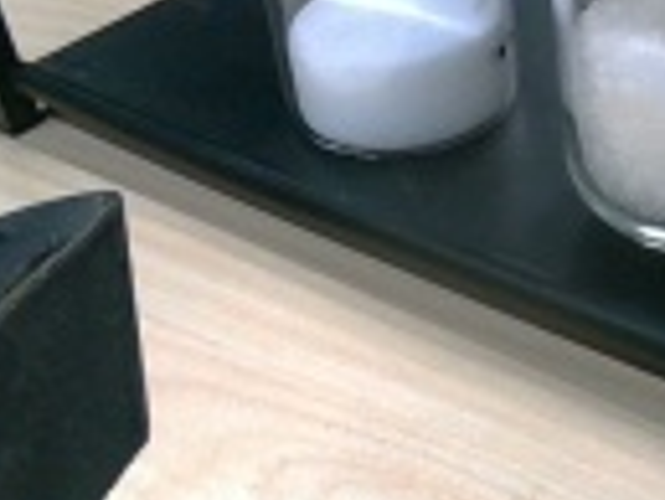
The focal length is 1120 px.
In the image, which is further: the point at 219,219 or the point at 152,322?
the point at 219,219

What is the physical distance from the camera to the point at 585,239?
0.236 m

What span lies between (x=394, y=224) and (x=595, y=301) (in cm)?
5.0

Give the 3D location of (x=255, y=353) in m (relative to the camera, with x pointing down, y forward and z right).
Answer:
(0.021, 0.240, -0.015)

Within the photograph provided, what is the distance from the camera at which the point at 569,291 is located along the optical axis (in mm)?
215

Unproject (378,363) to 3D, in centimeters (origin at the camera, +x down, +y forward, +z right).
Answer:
(2.3, 23.2, 1.0)

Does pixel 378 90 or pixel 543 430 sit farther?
pixel 378 90

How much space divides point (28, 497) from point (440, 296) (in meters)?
0.176

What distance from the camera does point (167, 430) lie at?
0.227m

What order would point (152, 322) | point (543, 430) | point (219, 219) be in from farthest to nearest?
point (219, 219)
point (152, 322)
point (543, 430)

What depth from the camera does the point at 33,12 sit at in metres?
0.391

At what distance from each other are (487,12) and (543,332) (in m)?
0.076

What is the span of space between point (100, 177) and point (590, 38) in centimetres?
14.8

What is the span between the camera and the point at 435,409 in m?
0.219

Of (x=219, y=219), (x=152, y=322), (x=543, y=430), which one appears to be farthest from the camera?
(x=219, y=219)

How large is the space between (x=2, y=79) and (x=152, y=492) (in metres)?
0.147

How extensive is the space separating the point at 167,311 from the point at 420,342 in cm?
5.8

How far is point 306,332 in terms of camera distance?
0.795 feet

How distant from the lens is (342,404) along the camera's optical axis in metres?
0.224

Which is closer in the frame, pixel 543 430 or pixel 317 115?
pixel 543 430

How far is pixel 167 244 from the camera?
276 millimetres

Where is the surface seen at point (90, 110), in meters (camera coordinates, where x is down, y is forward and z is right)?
(-0.036, 0.300, -0.060)

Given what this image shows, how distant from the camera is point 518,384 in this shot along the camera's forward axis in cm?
22.0
